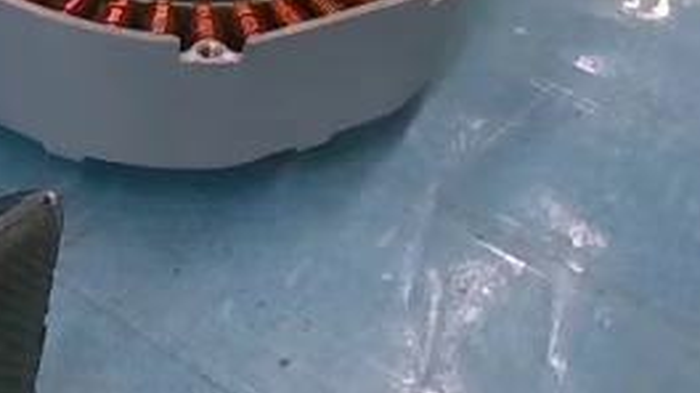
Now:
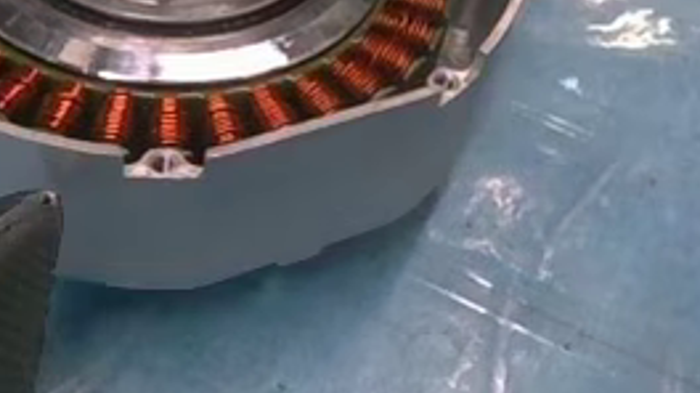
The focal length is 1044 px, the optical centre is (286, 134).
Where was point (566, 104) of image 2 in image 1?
[511, 46]
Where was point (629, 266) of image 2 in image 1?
[545, 178]
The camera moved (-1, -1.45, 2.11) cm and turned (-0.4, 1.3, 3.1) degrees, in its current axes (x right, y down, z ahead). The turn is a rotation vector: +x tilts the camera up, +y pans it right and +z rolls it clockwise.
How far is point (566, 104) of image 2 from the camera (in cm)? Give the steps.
In image 1: (511, 46)
Lens distortion: small
Corrected for the turn = (511, 46) rotated by (0.4, -1.3, -3.1) degrees = (481, 28)
Parallax in x = 481 − 566 = -85 px
Pixels from centre = 481 − 286 = 195 px
Depth = (focal length × move right − pixels from centre × move ahead) / parallax = (1044 × (-1) − 195 × 2.11) / (-85) = (-1044 − 411.45) / (-85) = -1455.45 / (-85) = 17.1 cm
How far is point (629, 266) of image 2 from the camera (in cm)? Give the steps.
In image 1: (545, 178)
Lens distortion: small
Corrected for the turn = (545, 178) rotated by (0.4, -1.3, -3.1) degrees = (522, 157)
Parallax in y = 157 − 266 = -109 px
Pixels from centre = 157 − 134 = 23 px
Depth = (focal length × move down − pixels from centre × move ahead) / parallax = (1044 × (-1.45) − 23 × 2.11) / (-109) = (-1513.8 − 48.53) / (-109) = -1562.33 / (-109) = 14.3 cm
